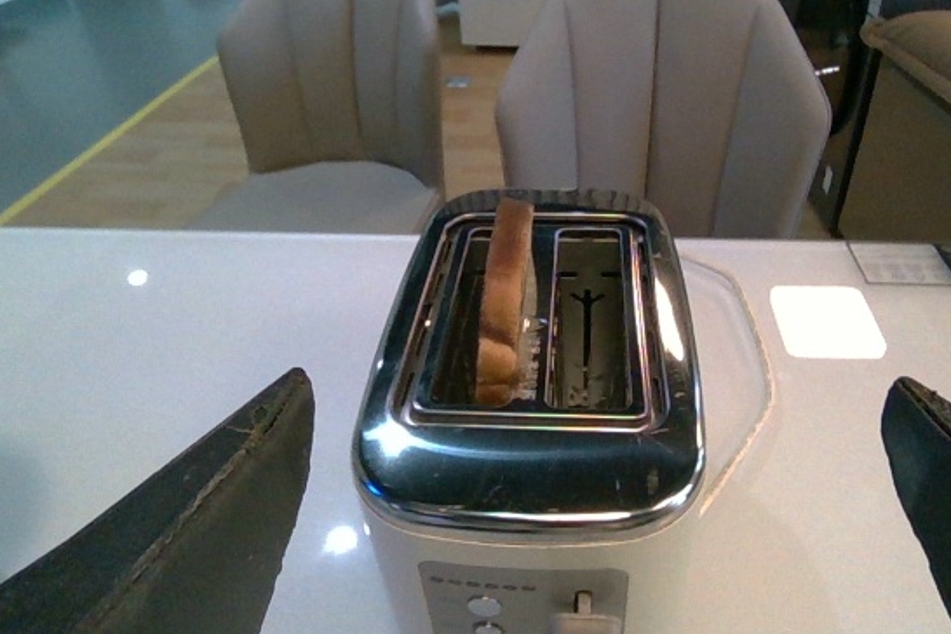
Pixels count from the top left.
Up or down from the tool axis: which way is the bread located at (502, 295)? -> down
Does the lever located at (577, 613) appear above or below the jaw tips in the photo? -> below
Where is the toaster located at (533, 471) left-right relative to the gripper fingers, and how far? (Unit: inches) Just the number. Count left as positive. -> 0.4
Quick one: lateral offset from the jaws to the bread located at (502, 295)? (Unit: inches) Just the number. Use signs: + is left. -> 1.0
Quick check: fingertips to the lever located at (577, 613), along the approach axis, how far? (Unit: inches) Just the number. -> 3.8
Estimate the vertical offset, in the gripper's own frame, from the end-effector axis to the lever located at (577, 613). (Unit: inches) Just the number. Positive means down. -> 8.3
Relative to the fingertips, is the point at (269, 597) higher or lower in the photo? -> lower
